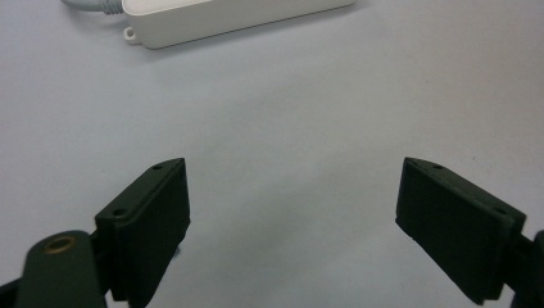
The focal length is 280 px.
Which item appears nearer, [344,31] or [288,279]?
[288,279]

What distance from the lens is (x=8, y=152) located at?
0.161 m

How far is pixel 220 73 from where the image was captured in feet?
0.611

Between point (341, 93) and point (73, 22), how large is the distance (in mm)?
203

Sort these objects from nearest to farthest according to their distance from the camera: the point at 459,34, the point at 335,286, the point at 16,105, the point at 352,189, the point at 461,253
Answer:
the point at 461,253
the point at 335,286
the point at 352,189
the point at 16,105
the point at 459,34

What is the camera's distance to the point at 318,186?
15.4 centimetres

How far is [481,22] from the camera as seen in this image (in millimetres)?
211

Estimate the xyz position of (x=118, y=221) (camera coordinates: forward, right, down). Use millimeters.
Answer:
(63, -35, 15)

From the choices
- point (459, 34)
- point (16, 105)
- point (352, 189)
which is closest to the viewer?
point (352, 189)

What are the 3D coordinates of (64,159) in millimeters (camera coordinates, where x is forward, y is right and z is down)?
(159, -119, 3)

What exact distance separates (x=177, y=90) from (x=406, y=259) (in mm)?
165

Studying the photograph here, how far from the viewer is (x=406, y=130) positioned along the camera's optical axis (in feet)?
0.558

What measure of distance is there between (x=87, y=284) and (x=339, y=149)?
0.138 metres

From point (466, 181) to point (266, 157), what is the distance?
10.2cm

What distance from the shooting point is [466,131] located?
6.70 inches

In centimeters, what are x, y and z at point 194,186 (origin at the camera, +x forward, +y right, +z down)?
(15.3, -4.3, 1.8)

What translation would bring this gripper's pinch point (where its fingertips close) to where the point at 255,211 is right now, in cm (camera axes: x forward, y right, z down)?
(3.5, -1.8, 2.3)

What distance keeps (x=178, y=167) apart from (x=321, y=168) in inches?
3.54

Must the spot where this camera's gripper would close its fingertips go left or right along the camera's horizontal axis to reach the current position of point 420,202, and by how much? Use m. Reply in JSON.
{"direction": "right", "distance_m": 0.037}

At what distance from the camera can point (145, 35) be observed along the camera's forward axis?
181 millimetres

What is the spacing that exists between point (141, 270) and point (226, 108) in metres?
0.122

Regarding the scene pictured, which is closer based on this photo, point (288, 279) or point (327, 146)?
point (288, 279)

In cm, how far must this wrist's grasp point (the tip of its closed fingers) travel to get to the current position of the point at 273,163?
4.7

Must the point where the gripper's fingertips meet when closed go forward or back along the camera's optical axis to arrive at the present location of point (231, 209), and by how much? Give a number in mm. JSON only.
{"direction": "forward", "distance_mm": 35}

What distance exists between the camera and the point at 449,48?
0.199 metres

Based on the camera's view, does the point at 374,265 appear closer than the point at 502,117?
Yes

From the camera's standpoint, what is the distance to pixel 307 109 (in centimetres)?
17.5
